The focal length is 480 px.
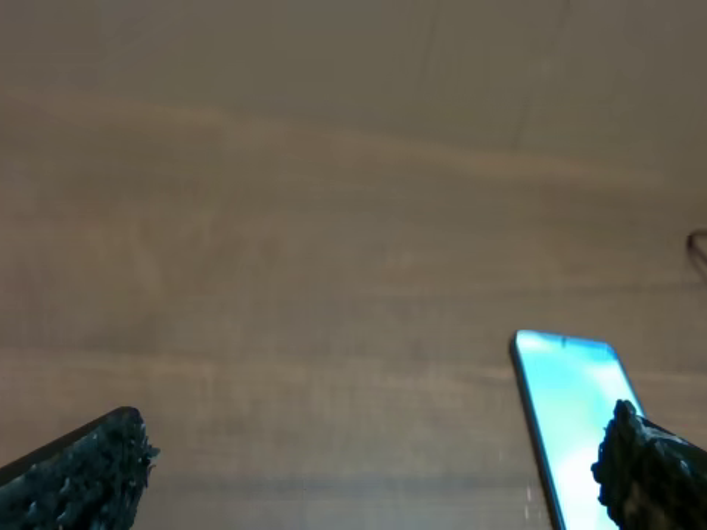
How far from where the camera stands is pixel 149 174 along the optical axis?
0.42 m

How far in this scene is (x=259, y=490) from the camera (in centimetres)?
22.3

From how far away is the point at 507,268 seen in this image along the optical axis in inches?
15.70

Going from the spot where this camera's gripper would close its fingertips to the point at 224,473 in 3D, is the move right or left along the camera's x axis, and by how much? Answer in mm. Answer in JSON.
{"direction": "left", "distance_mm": 65}

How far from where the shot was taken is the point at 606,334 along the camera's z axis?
35.1 cm

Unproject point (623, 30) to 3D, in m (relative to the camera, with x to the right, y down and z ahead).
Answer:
(0.320, -0.278, 0.544)

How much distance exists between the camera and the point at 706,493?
6.6 cm

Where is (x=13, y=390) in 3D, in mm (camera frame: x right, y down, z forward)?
(-168, 62, 245)

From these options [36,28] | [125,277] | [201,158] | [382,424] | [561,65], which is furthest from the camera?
[561,65]

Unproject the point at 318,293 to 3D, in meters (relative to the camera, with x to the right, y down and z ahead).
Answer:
(-0.024, 0.020, 0.337)

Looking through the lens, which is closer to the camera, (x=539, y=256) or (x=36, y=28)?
(x=539, y=256)

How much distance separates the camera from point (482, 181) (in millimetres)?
525

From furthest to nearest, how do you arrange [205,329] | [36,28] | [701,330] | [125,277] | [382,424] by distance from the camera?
1. [36,28]
2. [701,330]
3. [125,277]
4. [205,329]
5. [382,424]

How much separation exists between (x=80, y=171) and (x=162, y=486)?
0.30 m

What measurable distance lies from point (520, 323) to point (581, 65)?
0.39 metres

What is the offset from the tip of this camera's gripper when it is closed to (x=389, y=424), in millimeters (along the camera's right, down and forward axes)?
(15, 54, 167)

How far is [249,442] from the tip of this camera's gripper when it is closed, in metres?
0.17

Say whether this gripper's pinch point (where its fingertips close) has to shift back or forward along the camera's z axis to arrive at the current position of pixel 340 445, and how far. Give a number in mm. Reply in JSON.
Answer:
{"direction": "forward", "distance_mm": 153}

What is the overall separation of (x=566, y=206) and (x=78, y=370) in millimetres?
468

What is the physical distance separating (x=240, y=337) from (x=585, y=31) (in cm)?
52.7

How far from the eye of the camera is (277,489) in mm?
225

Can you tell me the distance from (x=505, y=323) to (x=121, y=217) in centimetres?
29.7

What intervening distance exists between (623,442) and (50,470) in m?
0.10

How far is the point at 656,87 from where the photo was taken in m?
0.59

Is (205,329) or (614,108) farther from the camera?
(614,108)

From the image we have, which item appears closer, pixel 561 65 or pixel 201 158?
pixel 201 158

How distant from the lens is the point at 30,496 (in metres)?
0.07
